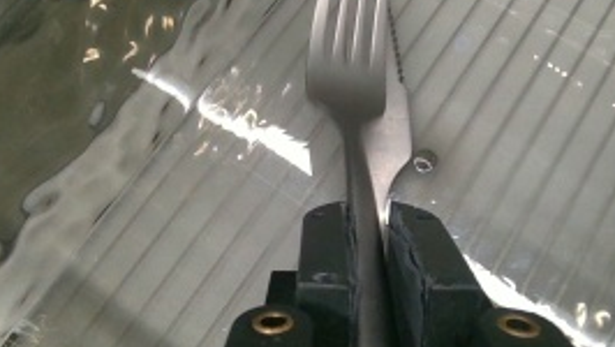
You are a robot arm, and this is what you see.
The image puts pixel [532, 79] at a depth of 172 mm.
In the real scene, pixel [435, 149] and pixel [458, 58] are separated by 35 mm, point to point.
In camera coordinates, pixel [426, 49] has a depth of 177 mm.
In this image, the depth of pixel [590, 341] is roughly 143 mm.
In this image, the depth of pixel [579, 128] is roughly 166 mm.
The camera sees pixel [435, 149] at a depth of 164 mm.
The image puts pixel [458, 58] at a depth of 175 mm.
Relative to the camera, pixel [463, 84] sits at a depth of 172 mm.
